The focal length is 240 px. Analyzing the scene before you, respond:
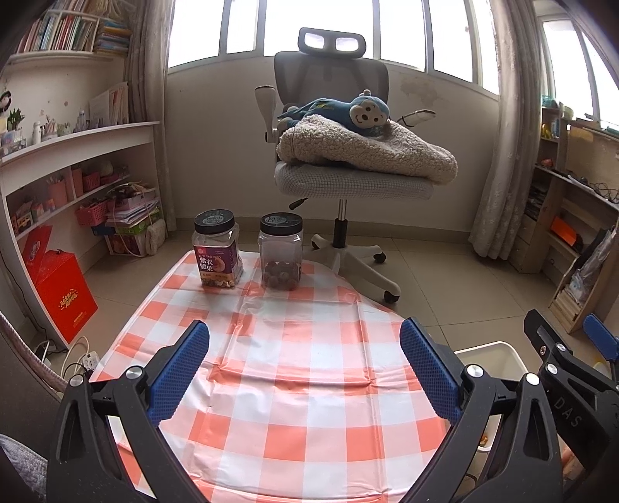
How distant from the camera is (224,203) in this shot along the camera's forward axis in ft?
4.45

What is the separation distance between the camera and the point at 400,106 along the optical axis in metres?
1.05

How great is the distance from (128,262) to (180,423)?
3.870ft

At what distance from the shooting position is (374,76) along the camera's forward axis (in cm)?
80.4

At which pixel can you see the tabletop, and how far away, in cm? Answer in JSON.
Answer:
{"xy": [293, 390], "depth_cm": 32.8}

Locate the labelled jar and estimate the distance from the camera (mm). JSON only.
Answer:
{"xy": [217, 248], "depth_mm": 486}

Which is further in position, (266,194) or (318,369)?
(266,194)

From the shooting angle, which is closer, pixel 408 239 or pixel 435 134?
pixel 435 134

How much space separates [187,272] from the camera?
1.934 ft

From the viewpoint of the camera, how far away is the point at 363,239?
1.40m

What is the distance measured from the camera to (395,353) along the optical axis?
1.266 feet

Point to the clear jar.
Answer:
(280, 254)

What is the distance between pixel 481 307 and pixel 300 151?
1.00 metres

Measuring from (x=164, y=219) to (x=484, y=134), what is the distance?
209.5 centimetres

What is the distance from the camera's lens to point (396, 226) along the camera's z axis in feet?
4.58

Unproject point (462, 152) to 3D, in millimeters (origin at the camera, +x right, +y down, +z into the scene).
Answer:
(965, -637, 1125)

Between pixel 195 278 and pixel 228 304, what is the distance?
0.15m

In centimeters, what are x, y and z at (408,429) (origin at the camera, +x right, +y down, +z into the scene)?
(15.2, 25.3, 25.6)

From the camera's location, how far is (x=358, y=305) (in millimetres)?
494

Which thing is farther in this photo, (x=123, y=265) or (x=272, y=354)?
(x=123, y=265)
